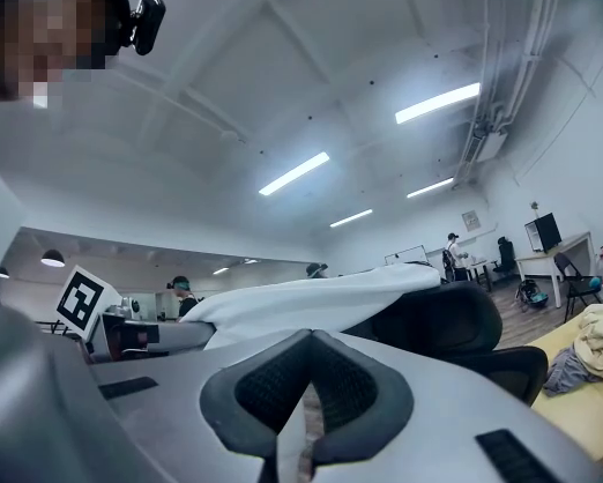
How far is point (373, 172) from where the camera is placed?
4.14 meters

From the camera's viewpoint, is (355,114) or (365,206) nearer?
(355,114)

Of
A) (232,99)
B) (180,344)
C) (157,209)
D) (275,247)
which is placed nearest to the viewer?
(180,344)

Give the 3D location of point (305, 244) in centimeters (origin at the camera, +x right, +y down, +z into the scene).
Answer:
(14.4, 10.2, 624.8)

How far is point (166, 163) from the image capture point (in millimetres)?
2875

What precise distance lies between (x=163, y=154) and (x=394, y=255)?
6576mm

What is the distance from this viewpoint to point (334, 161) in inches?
144.77

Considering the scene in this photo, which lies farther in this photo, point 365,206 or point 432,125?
point 365,206

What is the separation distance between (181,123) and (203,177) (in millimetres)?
1400

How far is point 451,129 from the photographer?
8.841 ft

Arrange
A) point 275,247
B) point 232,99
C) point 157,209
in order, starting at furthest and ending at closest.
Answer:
1. point 275,247
2. point 157,209
3. point 232,99

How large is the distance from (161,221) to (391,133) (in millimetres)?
5075

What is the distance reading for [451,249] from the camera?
3614mm

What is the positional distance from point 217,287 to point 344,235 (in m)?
5.34

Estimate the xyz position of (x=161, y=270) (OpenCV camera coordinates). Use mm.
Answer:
(-5412, 1091, 5695)

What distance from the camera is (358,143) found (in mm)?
3288

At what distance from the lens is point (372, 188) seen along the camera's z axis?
486.7 centimetres

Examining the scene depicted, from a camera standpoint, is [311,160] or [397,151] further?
[397,151]

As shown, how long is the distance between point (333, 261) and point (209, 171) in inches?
192.74

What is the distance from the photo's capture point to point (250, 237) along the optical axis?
186.55 inches

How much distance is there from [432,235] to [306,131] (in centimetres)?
474.3

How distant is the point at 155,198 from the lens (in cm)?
309.4

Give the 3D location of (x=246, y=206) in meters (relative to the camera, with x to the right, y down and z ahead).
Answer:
(-1.559, -1.002, 4.815)
